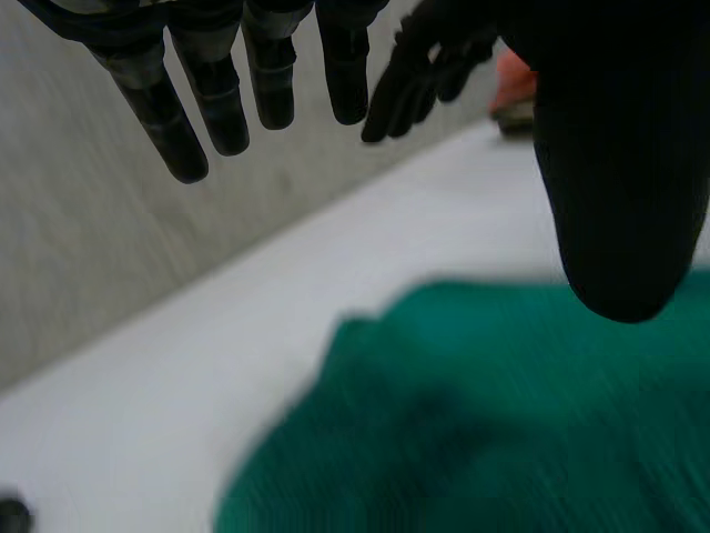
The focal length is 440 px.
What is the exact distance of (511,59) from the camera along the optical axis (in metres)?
0.542

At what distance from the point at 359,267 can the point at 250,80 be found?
39.2 cm

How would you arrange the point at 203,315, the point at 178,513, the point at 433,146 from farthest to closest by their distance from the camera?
the point at 433,146 > the point at 203,315 > the point at 178,513

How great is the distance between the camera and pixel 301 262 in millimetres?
533

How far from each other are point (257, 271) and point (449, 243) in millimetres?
279

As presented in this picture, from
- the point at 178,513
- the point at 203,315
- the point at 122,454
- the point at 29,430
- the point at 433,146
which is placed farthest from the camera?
the point at 433,146

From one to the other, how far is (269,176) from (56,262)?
1.044 ft

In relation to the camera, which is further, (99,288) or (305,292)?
(99,288)

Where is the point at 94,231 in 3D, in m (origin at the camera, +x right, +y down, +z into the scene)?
(-0.348, -0.052, 0.576)

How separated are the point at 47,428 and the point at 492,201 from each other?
1.598 ft

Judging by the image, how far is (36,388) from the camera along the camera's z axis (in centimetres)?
52.5

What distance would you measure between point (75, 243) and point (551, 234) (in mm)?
567

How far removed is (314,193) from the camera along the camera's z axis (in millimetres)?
746

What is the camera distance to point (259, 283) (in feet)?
1.732

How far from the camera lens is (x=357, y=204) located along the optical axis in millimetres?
682

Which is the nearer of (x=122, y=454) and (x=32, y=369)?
(x=122, y=454)

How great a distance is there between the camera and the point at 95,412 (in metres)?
0.386

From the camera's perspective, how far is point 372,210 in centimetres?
62.0

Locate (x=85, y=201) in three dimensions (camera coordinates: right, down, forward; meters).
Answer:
(-0.354, -0.090, 0.566)

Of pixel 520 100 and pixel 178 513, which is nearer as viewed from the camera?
pixel 178 513

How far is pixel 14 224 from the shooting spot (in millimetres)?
529

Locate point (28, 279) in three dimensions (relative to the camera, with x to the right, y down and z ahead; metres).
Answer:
(-0.412, 0.011, 0.543)

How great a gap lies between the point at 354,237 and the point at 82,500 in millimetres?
367
